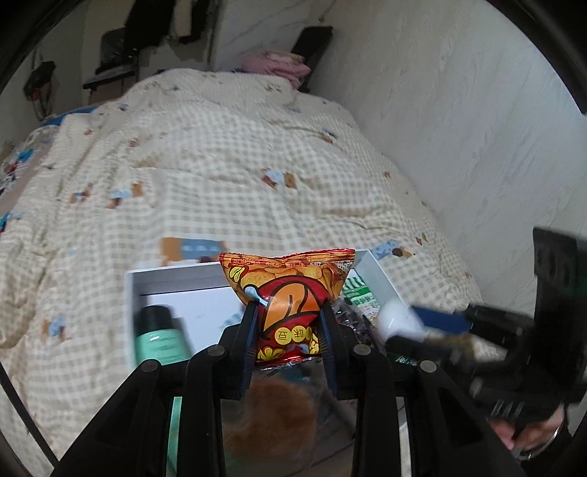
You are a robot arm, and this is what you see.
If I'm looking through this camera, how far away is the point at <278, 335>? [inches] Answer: ~4.0in
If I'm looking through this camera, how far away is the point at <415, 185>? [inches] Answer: ~27.9in
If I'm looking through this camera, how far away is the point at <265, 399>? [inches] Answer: ~4.6in
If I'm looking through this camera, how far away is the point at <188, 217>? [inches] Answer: ~9.0in
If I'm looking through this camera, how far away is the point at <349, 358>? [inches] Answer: ~3.0in
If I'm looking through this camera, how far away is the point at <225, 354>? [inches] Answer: ~2.9in
